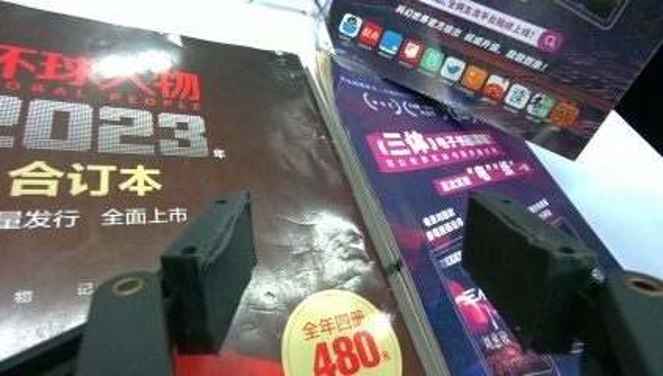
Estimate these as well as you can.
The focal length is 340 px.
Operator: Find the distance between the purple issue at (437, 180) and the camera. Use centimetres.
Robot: 18.7 centimetres
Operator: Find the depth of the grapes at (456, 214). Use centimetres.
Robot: I can't tell, because I don't see any grapes.
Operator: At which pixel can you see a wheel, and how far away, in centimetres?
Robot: I don't see the wheel anywhere in the frame.
